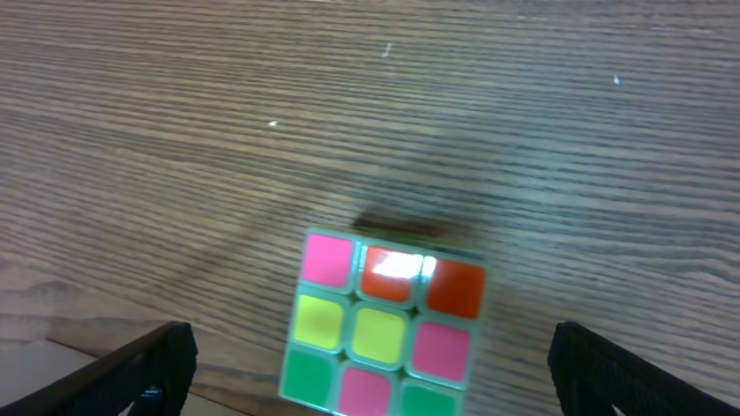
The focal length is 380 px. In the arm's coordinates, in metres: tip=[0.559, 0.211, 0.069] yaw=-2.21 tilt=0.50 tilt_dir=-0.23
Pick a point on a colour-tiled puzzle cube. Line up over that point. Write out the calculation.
Colour-tiled puzzle cube: at (389, 301)
Where the gripper would land: (377, 326)
Offset right in the picture ≈ 0.003 m
Offset up in the picture ≈ 0.007 m
Picture right, in the arm's axes = (cos(yaw), sin(yaw)) = (cos(-2.21), sin(-2.21)) = (-0.597, -0.803)
Picture up, in the arm's axes = (-sin(yaw), cos(yaw)) = (0.803, -0.597)
Move = offset right * picture right + offset up * picture up = 0.003 * (-0.597, -0.803) + 0.007 * (0.803, -0.597) = (0.004, -0.007) m
Goal = tip + move = (0.559, 0.211) + (0.004, -0.007) = (0.563, 0.204) m
Distance to move = sqrt(0.004^2 + (-0.007)^2) = 0.008 m
Lined up before the move (within 0.02 m)? 0.008 < 0.02, so yes
